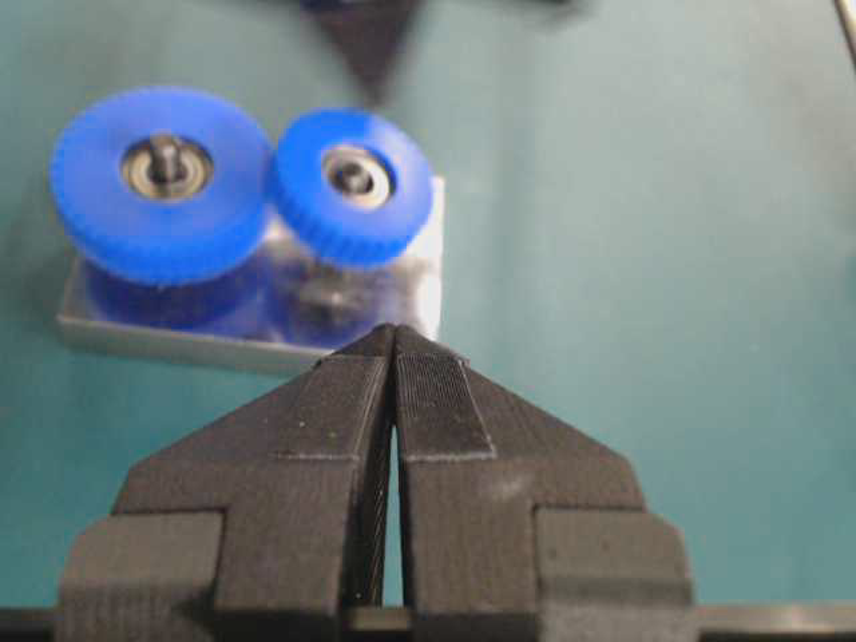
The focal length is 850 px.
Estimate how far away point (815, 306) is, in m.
0.415
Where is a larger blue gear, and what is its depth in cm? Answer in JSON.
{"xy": [150, 241], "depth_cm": 29.4}
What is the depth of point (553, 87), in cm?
46.6
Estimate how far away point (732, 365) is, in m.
0.388
